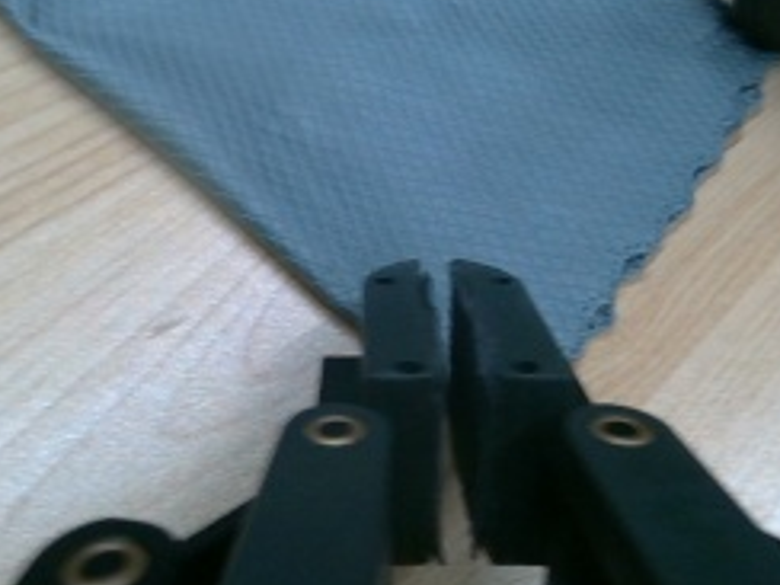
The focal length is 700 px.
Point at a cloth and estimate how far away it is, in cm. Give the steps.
Location: (436, 78)
Opposite edges: (19, 30), (721, 152)
Apparent span = sqrt((721 - 19)^2 + (152 - 30)^2) = 713 px
Physical span: about 14.6 cm
Distance = focal length * physical span / apparent span = 700 * 14.6 / 713 = 14.3 cm
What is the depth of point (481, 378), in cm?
7.5
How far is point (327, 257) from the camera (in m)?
0.109
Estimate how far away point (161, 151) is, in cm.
13.1
